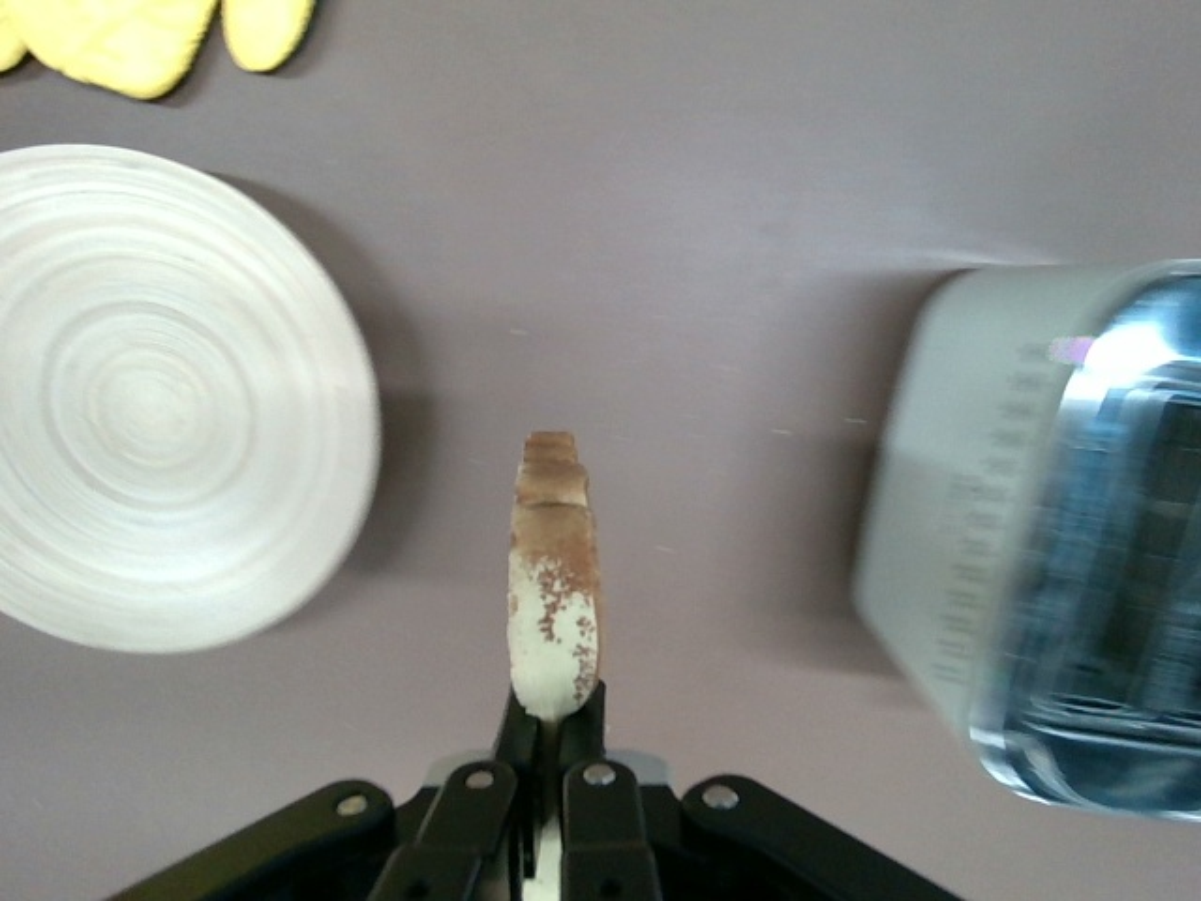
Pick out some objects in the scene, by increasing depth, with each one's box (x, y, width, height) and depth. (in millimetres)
white toaster: [856, 261, 345, 559], 303 mm
white plate: [0, 145, 379, 506], 449 mm

